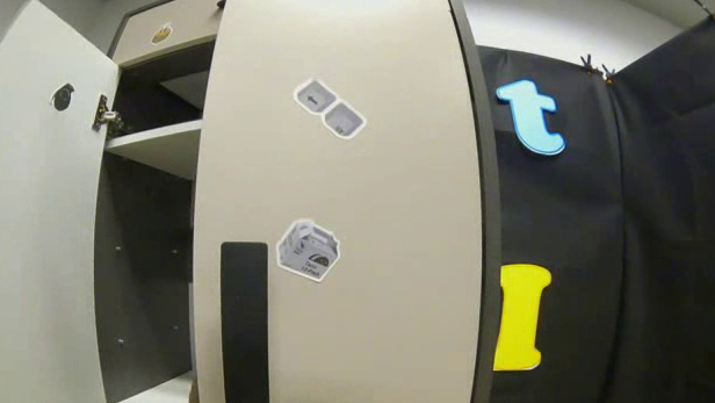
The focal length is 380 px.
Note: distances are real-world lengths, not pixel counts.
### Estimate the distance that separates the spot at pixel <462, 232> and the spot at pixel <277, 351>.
about 22.3 centimetres

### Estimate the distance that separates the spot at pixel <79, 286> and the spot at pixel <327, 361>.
about 35.2 centimetres

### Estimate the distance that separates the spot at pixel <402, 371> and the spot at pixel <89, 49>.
about 64.5 centimetres

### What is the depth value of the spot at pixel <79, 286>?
about 38.0 centimetres

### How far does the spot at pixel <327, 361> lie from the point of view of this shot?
about 32.1 centimetres

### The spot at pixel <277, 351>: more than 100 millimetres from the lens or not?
yes

